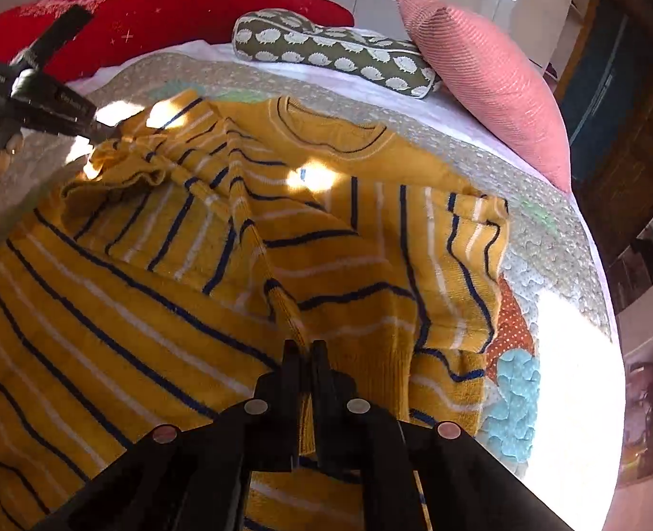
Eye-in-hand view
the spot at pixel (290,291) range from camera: 15.2cm
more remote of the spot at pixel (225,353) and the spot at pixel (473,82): the spot at pixel (473,82)
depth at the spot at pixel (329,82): 43.0cm
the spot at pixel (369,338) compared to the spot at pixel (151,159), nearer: the spot at pixel (369,338)
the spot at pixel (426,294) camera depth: 16.4cm
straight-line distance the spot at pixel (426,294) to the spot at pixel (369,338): 5.0cm
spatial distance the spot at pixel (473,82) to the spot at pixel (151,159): 43.5cm
